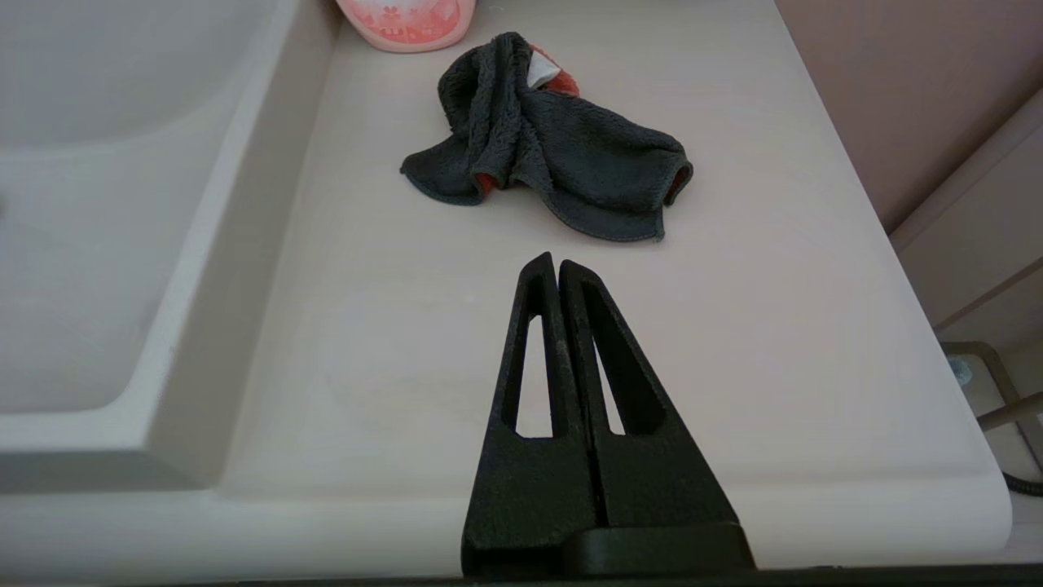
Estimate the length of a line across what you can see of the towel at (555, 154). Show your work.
True size ≈ 16.5 cm
Endpoints: (439, 99), (665, 207)
Size in the image = sqrt((665 - 439)^2 + (207 - 99)^2) = 250 px
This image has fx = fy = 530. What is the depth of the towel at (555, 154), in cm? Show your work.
Distance from the camera = focal length * true size / size in the image = 530 * 16.5 / 250 = 35.0 cm
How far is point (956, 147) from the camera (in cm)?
59.7
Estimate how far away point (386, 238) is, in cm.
32.6
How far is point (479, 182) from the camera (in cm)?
32.3
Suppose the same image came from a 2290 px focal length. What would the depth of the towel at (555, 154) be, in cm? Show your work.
Distance from the camera = focal length * true size / size in the image = 2290 * 16.5 / 250 = 151.1 cm
